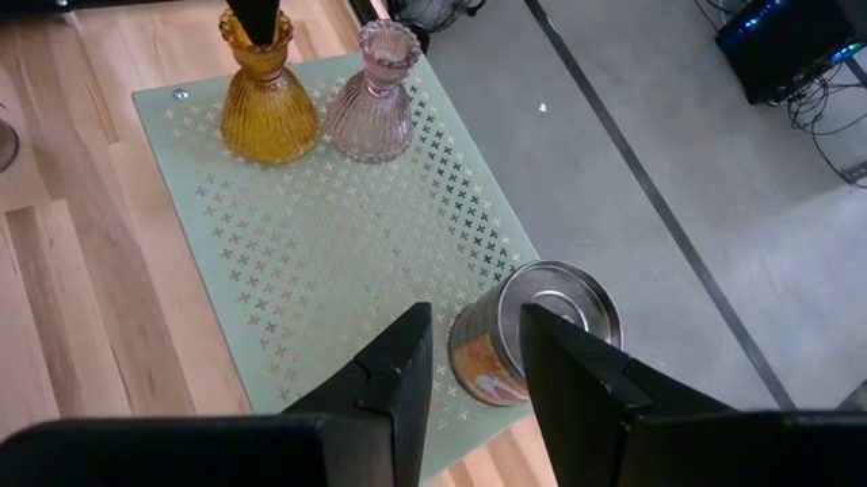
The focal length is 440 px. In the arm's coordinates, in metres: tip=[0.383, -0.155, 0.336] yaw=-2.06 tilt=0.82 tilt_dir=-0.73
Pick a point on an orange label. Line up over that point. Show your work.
Orange label: at (485, 368)
Going straight down, the gripper lands at: (363, 412)
Offset right in the image: about 0.051 m
Offset up in the image: about 0.011 m
Image right, in the arm's axes = (cos(yaw), sin(yaw)) = (cos(-2.06), sin(-2.06)) = (-0.470, -0.883)
Image up, in the arm's axes = (-sin(yaw), cos(yaw)) = (0.883, -0.470)
Move = offset right * image right + offset up * image up = 0.051 * (-0.470, -0.883) + 0.011 * (0.883, -0.470) = (-0.014, -0.050) m
Target = tip + move = (0.383, -0.155) + (-0.014, -0.050) = (0.369, -0.205) m
Distance to move = sqrt((-0.014)^2 + (-0.050)^2) = 0.052 m
Lined up already (within 0.02 m)? 0.052 >= 0.02, so no
